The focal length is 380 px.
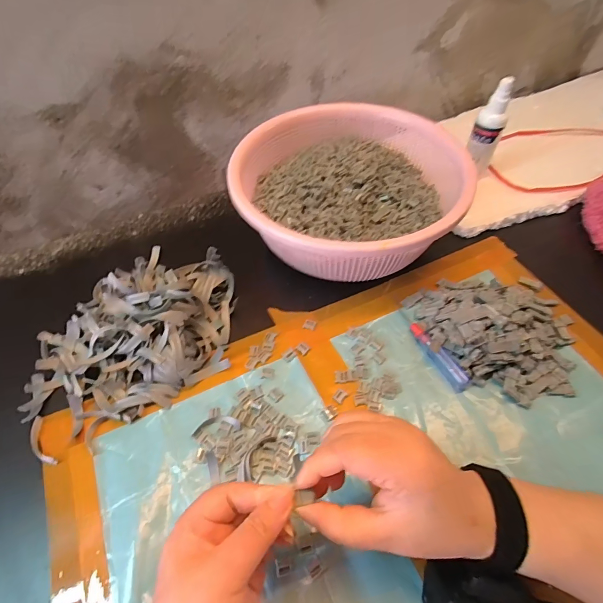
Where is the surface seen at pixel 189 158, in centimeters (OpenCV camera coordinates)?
(-15.1, -19.3, 51.3)

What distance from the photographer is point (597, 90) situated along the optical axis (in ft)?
2.10

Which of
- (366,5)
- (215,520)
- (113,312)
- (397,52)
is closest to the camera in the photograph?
(215,520)

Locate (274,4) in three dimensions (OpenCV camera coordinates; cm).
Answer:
(-3.1, -33.5, 43.0)

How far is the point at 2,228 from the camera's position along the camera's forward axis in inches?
18.88

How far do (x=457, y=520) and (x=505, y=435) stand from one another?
160 mm

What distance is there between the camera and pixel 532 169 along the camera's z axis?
54.1cm

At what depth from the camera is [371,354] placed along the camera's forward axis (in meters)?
0.40

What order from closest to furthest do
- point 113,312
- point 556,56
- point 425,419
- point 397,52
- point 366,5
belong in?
point 425,419 → point 113,312 → point 366,5 → point 397,52 → point 556,56

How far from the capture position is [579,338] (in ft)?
1.33

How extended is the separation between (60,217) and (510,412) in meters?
0.58

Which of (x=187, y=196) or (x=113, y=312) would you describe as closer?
(x=113, y=312)

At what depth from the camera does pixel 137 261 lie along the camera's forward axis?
0.42 metres

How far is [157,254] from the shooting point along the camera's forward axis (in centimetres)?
48.6

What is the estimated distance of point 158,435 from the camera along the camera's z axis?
1.164 ft

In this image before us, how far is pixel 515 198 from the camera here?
1.641 feet

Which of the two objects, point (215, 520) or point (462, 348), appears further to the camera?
point (462, 348)

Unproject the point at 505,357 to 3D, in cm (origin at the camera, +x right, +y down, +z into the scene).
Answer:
(19.6, 5.4, 36.7)

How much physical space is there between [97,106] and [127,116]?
1.26 inches

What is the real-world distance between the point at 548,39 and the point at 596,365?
0.53 m

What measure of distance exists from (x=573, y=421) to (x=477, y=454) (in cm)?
9.9

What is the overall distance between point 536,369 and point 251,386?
286mm

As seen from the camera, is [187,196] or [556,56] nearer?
[187,196]
